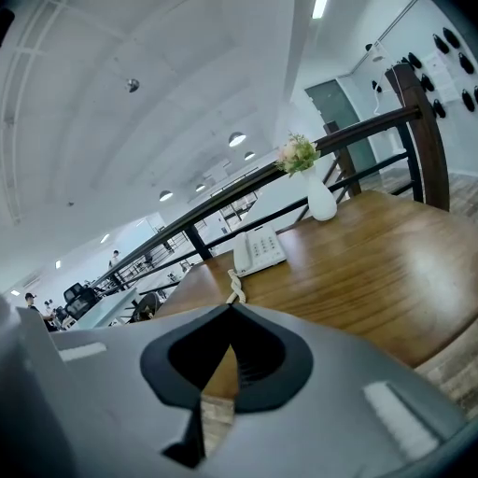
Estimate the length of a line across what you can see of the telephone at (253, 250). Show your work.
Actual size ~ 16.6 cm
Opposite edges: (235, 258), (278, 241)
Apparent size = sqrt((278 - 235)**2 + (258 - 241)**2) = 46 px
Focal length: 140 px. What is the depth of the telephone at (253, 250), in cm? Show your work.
Distance from the camera = focal length * actual size / apparent size = 140 * 16.6 / 46 = 50.5 cm
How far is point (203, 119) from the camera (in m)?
3.370
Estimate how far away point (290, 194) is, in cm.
206.2
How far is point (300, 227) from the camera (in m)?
0.611
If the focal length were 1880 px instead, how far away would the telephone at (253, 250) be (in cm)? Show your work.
Distance from the camera = focal length * actual size / apparent size = 1880 * 16.6 / 46 = 678.4 cm
